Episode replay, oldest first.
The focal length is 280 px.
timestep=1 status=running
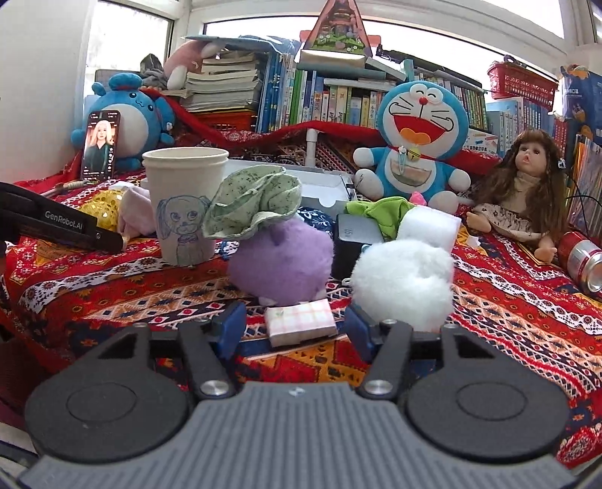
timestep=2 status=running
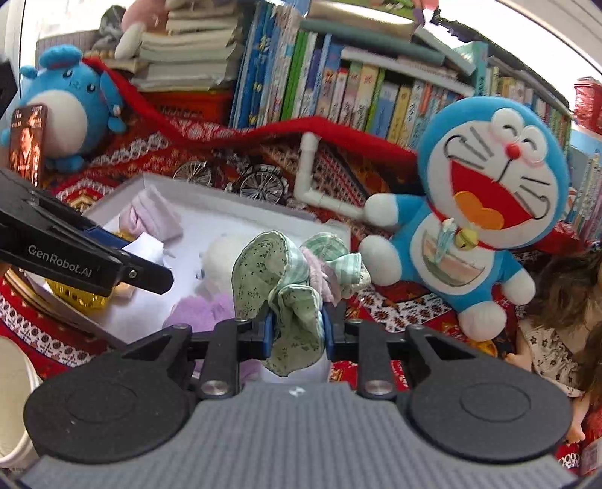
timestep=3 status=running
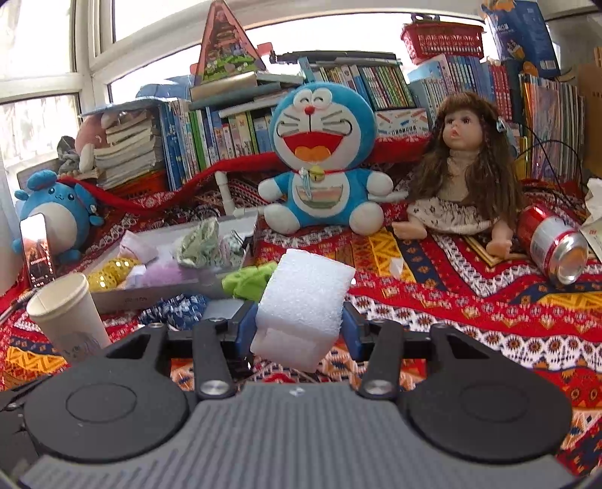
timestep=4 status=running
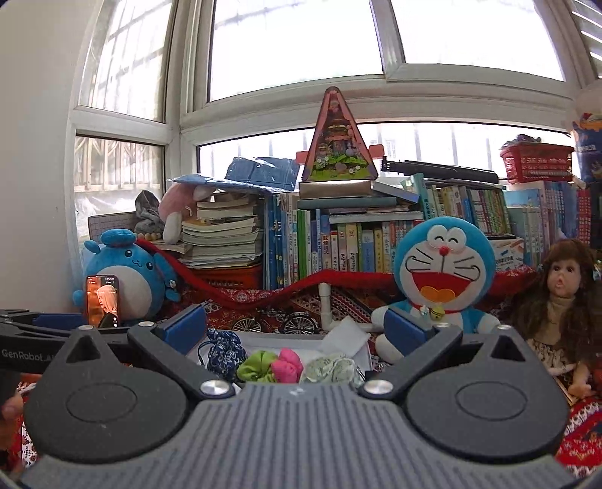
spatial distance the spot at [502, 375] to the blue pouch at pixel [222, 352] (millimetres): 380
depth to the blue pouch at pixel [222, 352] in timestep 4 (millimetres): 371
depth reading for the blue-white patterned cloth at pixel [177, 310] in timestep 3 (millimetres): 255
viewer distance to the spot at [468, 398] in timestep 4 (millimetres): 46
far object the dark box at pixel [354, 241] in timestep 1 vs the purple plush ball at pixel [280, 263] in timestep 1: dark box
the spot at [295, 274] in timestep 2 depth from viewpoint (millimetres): 125
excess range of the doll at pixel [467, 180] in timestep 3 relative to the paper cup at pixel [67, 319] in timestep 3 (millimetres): 172
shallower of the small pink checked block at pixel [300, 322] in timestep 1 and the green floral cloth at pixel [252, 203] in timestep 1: small pink checked block
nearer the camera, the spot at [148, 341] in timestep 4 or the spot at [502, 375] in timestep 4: spot at [502, 375] in timestep 4
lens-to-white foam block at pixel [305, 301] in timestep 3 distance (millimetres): 137
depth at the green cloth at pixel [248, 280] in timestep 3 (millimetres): 249
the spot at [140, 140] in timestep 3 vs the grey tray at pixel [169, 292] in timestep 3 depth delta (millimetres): 239
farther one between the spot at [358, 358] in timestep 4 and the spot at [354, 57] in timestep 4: spot at [354, 57] in timestep 4
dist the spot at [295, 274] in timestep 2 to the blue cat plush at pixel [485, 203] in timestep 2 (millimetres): 199
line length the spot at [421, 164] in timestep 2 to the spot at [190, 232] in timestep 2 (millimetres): 271
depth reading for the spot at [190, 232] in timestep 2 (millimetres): 319
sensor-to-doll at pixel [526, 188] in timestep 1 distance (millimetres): 370
